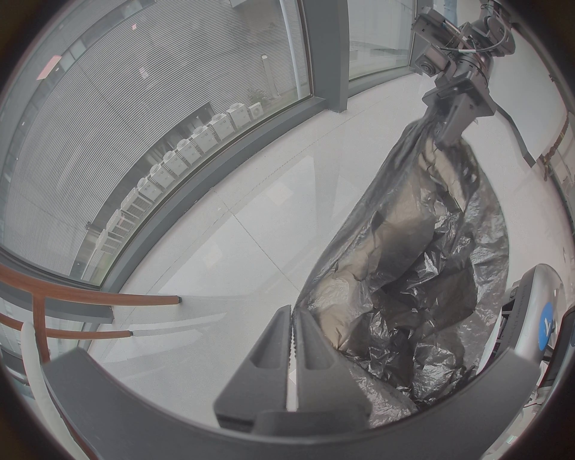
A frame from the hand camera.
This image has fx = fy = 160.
1. need distance pixel (x=225, y=319) to pixel (x=202, y=157)
A) 102.4 cm B) 57.2 cm C) 183.5 cm
B
2. need distance pixel (x=169, y=173) to pixel (x=238, y=346)
A) 61.1 cm B) 34.4 cm C) 193.0 cm D) 108.6 cm
A
3. need distance pixel (x=277, y=238) to pixel (x=173, y=290)
A) 37.3 cm B) 80.1 cm C) 17.3 cm
A
4. Which of these two is further from the camera: pixel (x=202, y=157), pixel (x=277, y=238)?
A) pixel (x=202, y=157) B) pixel (x=277, y=238)
A
5. depth check: pixel (x=225, y=319) vs pixel (x=169, y=173), which is farther
A) pixel (x=169, y=173) B) pixel (x=225, y=319)
A
6. Which is the far one, pixel (x=173, y=290) or pixel (x=238, y=346)?
A) pixel (x=173, y=290) B) pixel (x=238, y=346)
A
